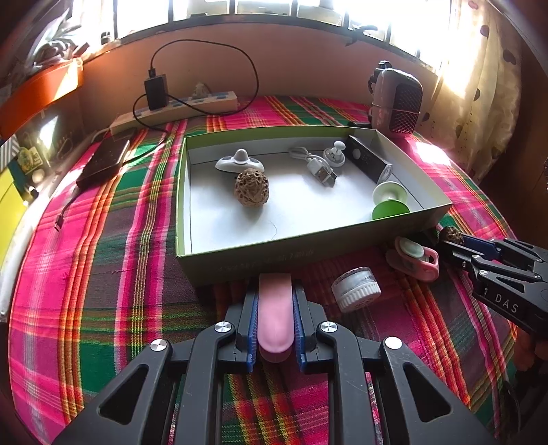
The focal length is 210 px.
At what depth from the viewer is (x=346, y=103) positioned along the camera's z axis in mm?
458

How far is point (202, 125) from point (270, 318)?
306 millimetres

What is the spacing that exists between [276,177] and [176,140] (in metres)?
0.169

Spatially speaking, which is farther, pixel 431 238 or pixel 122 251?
pixel 431 238

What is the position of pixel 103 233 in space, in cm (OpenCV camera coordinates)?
(-15.7, 0.1, 14.9)

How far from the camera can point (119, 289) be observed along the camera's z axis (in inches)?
4.69

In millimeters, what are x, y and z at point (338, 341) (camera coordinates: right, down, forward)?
(24, 40, 68)

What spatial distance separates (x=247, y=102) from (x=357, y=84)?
0.318 metres

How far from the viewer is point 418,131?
1.913 feet

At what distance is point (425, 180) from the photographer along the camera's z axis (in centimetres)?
18.2

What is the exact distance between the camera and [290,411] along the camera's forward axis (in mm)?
83

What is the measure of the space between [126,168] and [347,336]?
289mm

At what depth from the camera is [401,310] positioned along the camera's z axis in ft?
0.404

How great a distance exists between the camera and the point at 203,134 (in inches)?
7.43

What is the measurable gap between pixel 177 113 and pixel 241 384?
1.311ft

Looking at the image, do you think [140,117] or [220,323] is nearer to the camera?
[220,323]

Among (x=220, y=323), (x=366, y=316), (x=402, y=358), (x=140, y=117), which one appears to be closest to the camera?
(x=402, y=358)

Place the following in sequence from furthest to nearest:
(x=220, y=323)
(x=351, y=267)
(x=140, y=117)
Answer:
(x=140, y=117) > (x=351, y=267) > (x=220, y=323)

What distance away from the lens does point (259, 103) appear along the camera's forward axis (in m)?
0.379

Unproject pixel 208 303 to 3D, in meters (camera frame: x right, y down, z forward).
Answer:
(-0.041, 0.044, 0.122)

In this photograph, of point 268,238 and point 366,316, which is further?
point 268,238

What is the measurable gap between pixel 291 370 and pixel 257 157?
0.204 metres

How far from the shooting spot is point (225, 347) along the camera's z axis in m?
0.070
